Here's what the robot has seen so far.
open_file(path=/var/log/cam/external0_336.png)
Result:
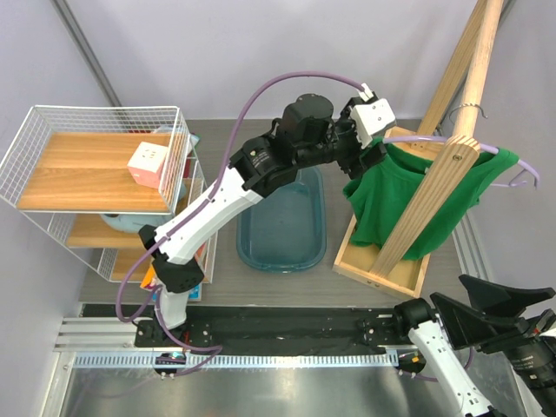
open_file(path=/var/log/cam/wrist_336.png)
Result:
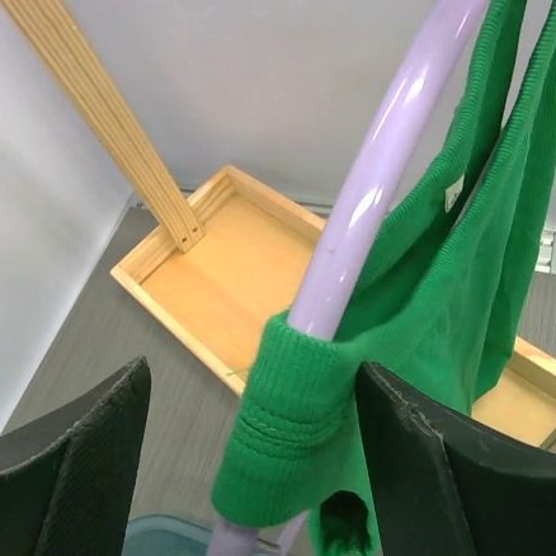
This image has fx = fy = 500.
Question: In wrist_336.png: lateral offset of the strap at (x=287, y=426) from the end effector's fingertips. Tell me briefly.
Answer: Roughly 0.7 cm to the right.

